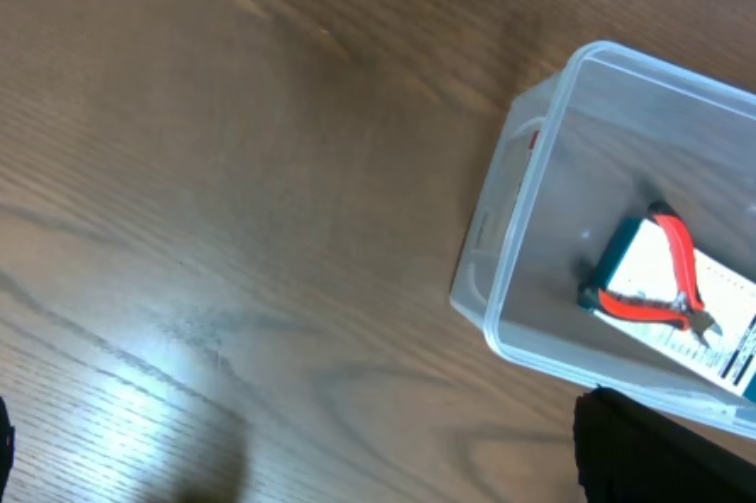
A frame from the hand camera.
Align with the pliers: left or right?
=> Right, I think.
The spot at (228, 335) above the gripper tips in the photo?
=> Yes.
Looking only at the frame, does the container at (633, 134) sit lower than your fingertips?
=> No.
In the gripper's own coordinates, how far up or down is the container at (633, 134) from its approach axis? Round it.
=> Shift 0.05 m down.
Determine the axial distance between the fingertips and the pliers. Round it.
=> Looks like 0.24 m.
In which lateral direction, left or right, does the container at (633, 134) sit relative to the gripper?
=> Right, judging by the image.
